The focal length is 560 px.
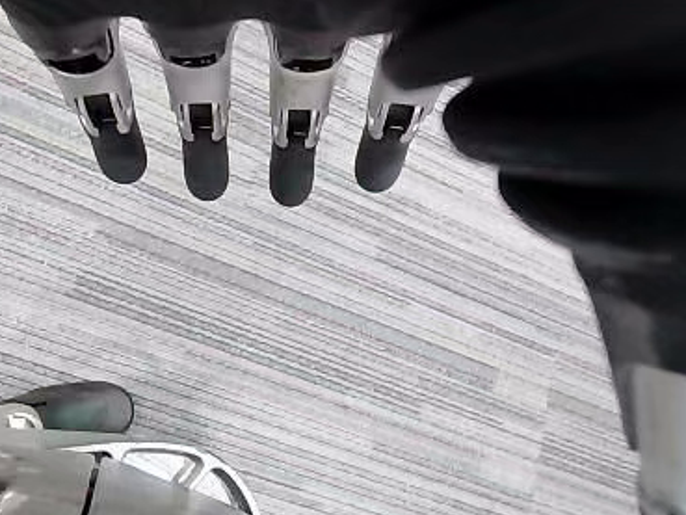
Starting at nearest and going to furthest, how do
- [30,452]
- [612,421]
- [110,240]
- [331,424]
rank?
[30,452] < [110,240] < [331,424] < [612,421]

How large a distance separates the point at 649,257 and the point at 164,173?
1.967 ft

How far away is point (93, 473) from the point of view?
13.9 centimetres

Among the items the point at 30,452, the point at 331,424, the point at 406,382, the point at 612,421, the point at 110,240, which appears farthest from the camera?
the point at 612,421

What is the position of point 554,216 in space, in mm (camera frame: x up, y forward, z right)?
(5, 78, 27)

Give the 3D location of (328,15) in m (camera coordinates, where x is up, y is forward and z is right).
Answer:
(0.031, 0.078, -0.002)

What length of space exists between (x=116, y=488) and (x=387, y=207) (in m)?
0.61

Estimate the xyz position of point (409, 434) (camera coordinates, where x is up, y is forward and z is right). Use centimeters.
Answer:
(-21.0, 66.3, 7.9)

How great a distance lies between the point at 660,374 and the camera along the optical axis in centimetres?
8.1

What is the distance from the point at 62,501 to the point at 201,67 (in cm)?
10.8

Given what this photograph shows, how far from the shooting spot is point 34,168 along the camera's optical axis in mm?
561

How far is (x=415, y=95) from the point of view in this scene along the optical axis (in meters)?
0.13

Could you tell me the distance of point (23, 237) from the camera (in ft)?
1.78

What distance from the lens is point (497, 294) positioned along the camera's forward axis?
0.76 metres

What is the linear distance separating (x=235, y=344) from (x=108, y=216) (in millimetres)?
192

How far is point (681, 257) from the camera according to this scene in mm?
68

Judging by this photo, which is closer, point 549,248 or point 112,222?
point 112,222

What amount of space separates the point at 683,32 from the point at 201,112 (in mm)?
118

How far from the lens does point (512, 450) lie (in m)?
0.71

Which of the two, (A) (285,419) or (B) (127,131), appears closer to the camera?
(B) (127,131)

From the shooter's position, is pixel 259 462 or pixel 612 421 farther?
pixel 612 421

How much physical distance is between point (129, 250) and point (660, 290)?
572 mm

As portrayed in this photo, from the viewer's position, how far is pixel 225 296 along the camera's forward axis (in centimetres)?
61.2
